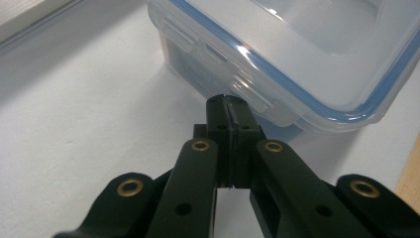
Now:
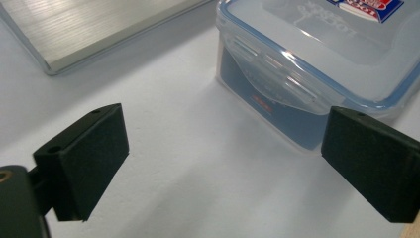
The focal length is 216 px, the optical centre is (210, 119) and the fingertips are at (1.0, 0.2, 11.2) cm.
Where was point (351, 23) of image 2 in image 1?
out of view
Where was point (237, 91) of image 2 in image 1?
[190, 82]
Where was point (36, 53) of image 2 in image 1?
out of view
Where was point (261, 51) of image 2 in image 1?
[200, 38]
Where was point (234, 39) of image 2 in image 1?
[164, 20]
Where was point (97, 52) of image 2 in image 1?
[7, 39]
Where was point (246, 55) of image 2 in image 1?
[181, 42]
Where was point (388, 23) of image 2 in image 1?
out of view
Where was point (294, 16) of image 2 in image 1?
out of view
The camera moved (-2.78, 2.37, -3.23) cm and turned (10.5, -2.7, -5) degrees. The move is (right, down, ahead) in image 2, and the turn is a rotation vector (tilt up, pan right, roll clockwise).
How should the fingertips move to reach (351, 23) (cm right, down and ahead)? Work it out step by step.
In image 1: out of view, so can't triangulate
Depth ≈ 14.3 cm
Right of the camera ≈ 9.5 cm
Down from the camera ≈ -6.4 cm
Offset = (right, down, depth) - fingertips = (9.5, -6.4, 14.3) - (1.0, 0.2, 11.2) = (8.5, -6.6, 3.1) cm
Would the fingertips close on that exact spot? no
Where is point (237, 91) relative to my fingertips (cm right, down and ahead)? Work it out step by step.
In image 1: (190, 82)
Lens distortion: small
With the camera's turn undone = (190, 82) rotated by (-10.5, 2.7, 5) degrees = (202, 121)
Parallax in x = 202 - 237 = -35 px
Pixels from centre = 202 - 210 = -8 px
Depth = (focal length * move right - pixels from centre * move ahead) / parallax = (216 * (-2.78) - (-8) * (-3.23)) / (-35) = (-600.48 - 25.84) / (-35) = -626.32 / (-35) = 17.9 cm
Right of the camera = (x - centre x) * depth / focal length = (237 - 210) * 17.9 / 216 = 2.2 cm
Down from the camera = (y - centre y) * depth / focal length = (91 - 119) * 17.9 / 216 = -2.3 cm
Offset = (right, down, depth) - fingertips = (2.2, -2.3, 17.9) - (1.0, 0.2, 11.2) = (1.2, -2.5, 6.7) cm
Would the fingertips close on that exact spot? no
